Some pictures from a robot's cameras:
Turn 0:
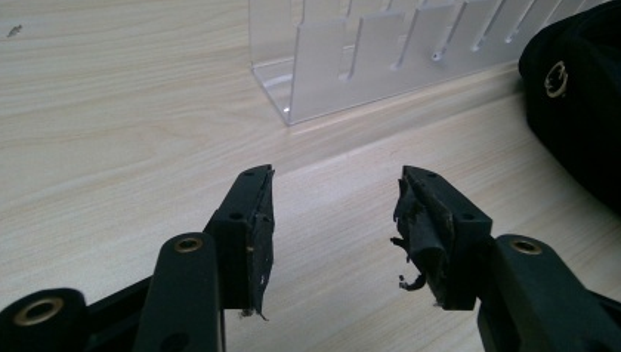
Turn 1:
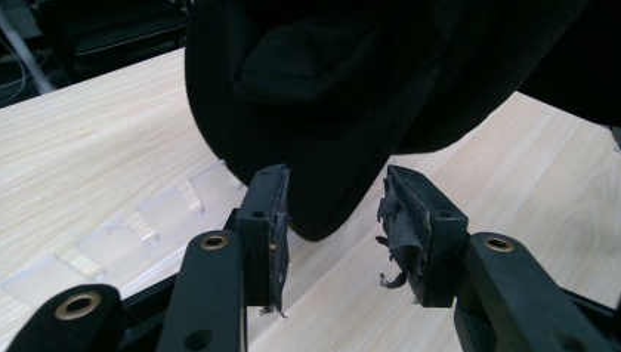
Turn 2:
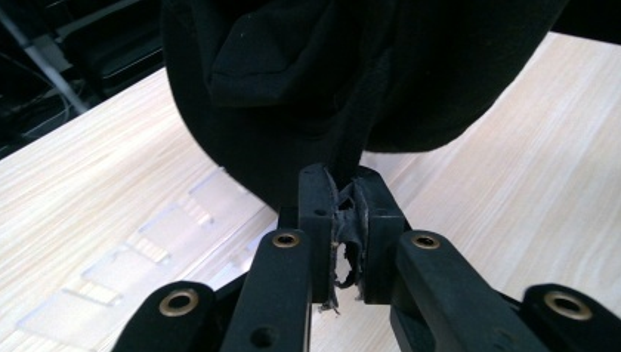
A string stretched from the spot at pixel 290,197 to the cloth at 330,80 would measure 3.1 inches.
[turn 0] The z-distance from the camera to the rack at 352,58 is 7.3 inches.
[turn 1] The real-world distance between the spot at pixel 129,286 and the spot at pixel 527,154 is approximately 16.4 inches.
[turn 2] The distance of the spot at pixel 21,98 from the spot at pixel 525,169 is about 73.6 inches.
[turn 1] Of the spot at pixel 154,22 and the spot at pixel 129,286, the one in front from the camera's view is the spot at pixel 129,286.
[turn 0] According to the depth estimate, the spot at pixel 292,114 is 7.9 inches from the camera.
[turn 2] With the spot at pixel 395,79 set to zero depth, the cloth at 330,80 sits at 1.4 inches.
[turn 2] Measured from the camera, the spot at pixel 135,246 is 8.4 inches away.
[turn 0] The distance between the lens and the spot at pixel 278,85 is 9.1 inches.
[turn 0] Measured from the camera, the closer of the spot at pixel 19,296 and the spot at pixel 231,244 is the spot at pixel 231,244.
